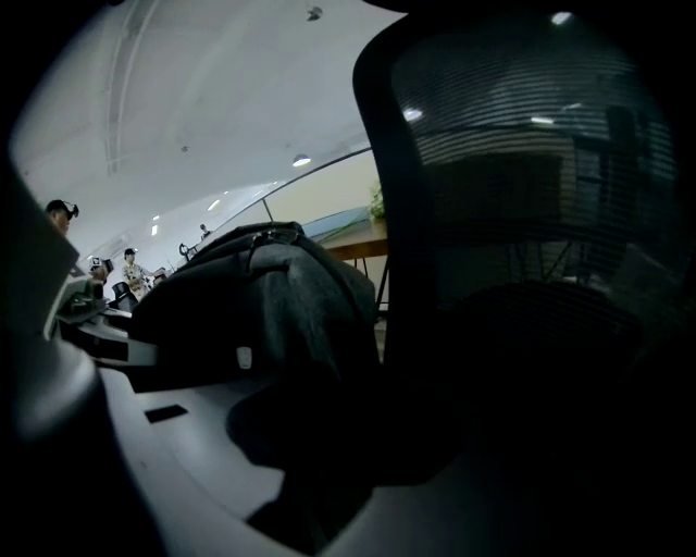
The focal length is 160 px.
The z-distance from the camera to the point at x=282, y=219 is 1033mm.
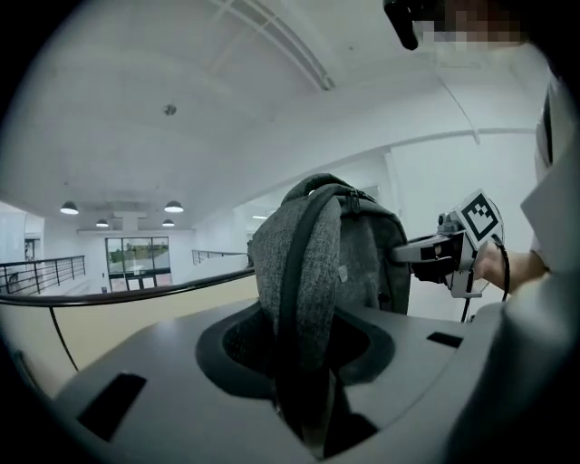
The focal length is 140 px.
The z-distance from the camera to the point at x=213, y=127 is 2161mm.
